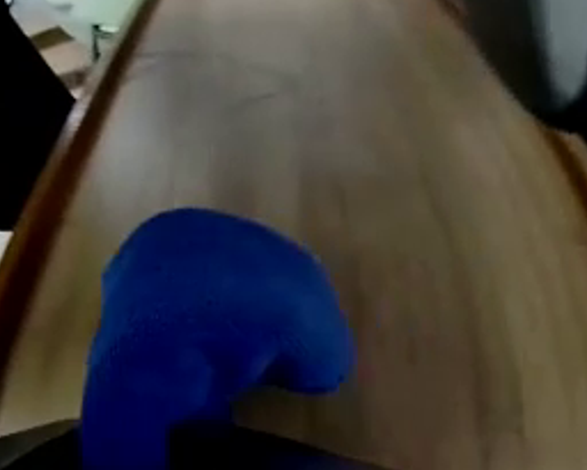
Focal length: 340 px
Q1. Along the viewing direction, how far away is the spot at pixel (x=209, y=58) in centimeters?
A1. 25 cm

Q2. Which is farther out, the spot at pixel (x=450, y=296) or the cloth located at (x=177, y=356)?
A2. The spot at pixel (x=450, y=296)

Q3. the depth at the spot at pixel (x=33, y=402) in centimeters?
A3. 10 cm

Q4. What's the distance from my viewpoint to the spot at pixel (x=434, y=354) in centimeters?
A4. 13 cm

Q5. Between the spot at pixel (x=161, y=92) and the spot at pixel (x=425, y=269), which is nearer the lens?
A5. The spot at pixel (x=425, y=269)

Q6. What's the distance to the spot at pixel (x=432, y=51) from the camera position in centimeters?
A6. 26 cm

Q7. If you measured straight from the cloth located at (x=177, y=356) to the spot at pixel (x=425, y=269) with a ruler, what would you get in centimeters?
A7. 11 cm

